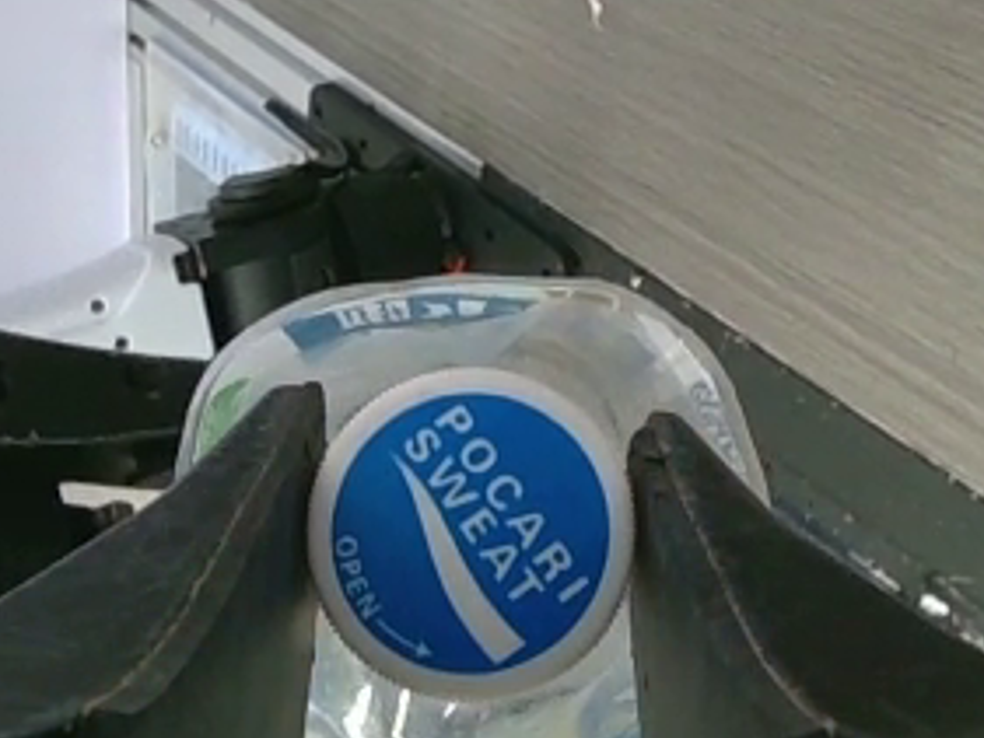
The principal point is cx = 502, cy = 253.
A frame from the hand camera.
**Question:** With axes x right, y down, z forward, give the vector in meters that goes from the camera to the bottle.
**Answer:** (-0.002, 0.013, 0.123)

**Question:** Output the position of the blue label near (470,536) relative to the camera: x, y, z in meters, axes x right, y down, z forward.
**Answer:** (-0.003, 0.025, 0.121)

